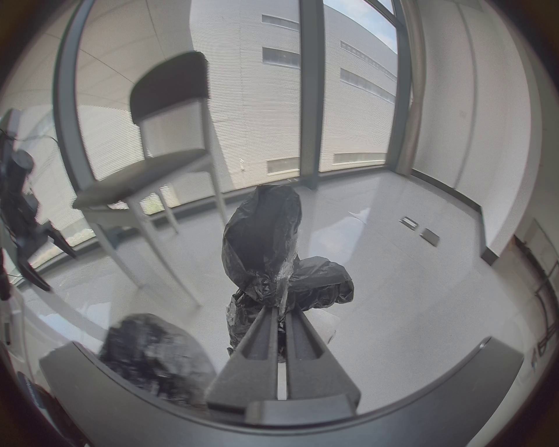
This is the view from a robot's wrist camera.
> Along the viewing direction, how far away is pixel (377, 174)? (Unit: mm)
1515 mm.
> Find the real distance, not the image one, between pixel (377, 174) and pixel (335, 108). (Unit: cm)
92 cm.
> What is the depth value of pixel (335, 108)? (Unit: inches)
40 in.
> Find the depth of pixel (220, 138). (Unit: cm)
81 cm.
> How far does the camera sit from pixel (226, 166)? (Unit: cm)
92 cm.
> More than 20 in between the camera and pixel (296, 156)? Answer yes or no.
Yes.
